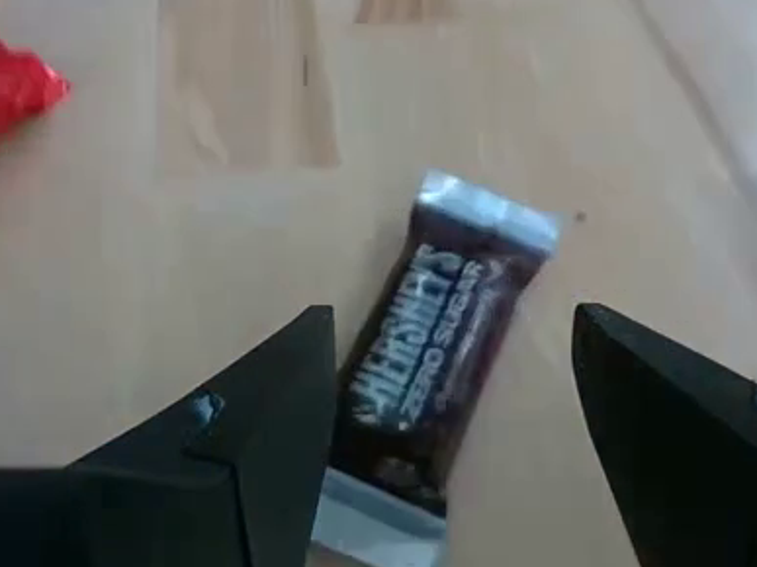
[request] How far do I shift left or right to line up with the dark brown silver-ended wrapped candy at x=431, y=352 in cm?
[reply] Left 0.7 centimeters
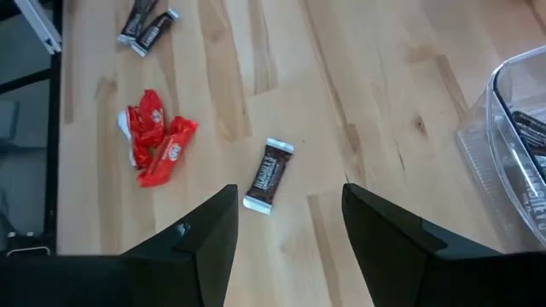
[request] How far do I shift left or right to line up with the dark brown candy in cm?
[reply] Left 1.5 centimeters
